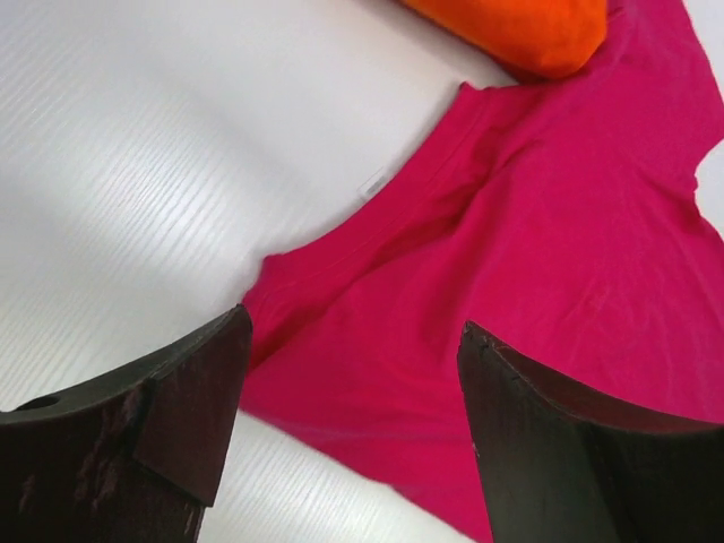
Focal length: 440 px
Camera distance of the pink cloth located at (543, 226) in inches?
12 inches.

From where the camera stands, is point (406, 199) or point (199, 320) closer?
Point (199, 320).

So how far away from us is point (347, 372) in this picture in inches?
10 inches.

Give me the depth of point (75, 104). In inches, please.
8 inches.

